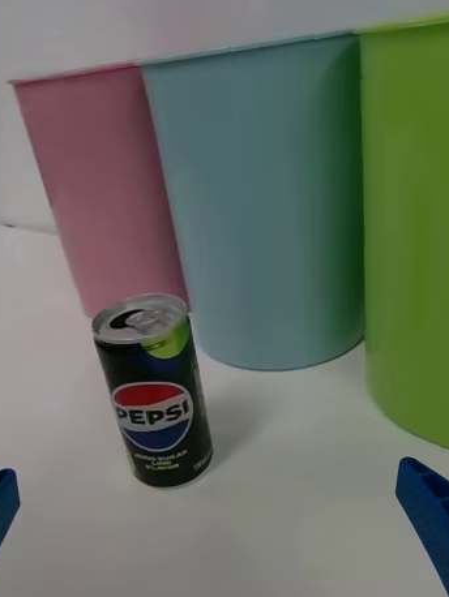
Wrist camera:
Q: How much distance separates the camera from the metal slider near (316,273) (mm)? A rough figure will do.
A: No metal slider in this image.
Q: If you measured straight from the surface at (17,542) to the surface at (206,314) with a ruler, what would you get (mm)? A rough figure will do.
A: 203
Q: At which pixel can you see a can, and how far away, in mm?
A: (155,390), 262mm
